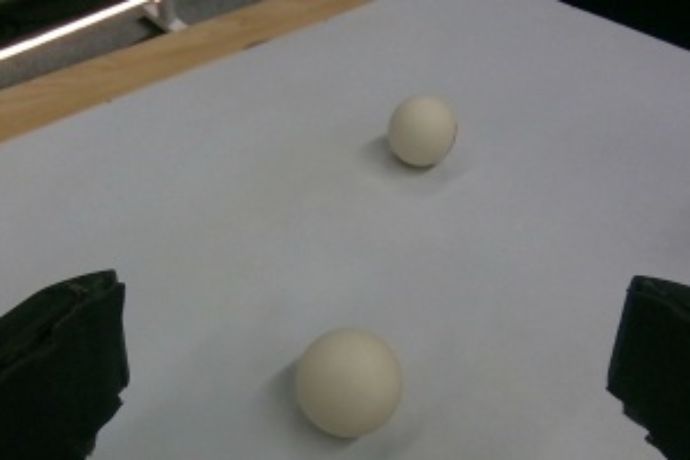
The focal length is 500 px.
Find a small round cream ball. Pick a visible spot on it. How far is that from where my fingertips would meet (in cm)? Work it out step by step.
Where the fingertips would meet: pixel (363, 306), depth ≈ 11.4 cm
Small round cream ball: pixel (349, 383), depth ≈ 17.0 cm
Ahead = object depth − fingertip depth = 17.0 − 11.4 = 5.6 cm
Right of the fingertips ≈ 0.0 cm
Down from the fingertips ≈ 3.0 cm
Straight-line distance = √(ahead² + right² + down²) = √(5.6² + 0.0² + 3.0²) = 6.4 cm
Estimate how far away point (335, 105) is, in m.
0.34
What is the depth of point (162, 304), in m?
0.23
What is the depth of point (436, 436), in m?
0.20
